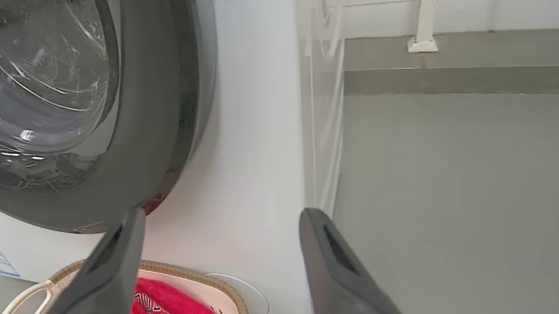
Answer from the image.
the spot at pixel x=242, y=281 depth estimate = 47.8 cm
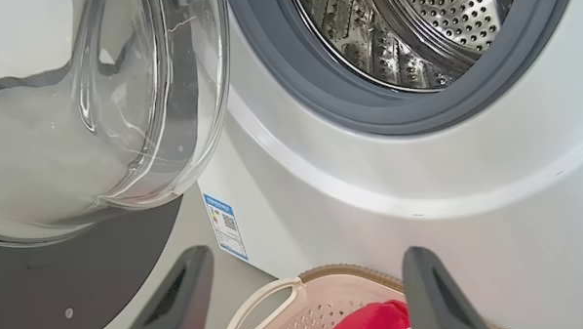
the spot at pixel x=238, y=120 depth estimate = 56.5 cm
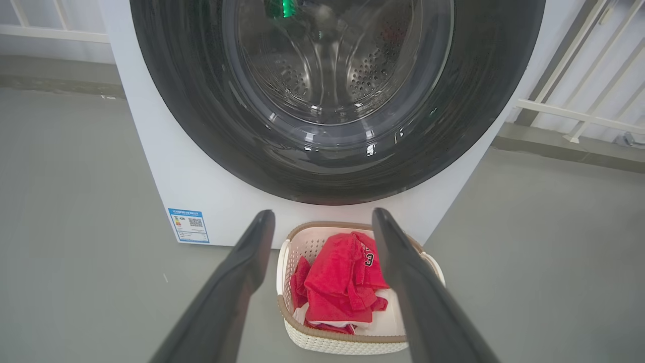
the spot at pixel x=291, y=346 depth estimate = 45.4 cm
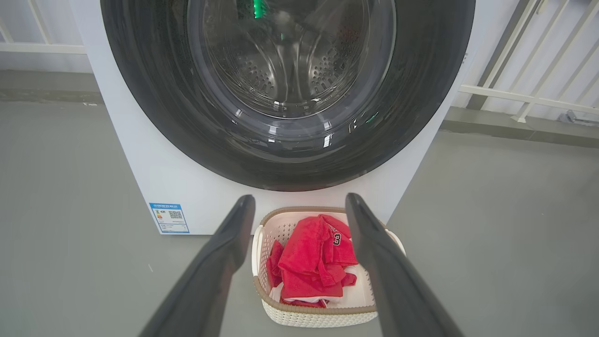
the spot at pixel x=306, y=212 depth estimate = 52.8 cm
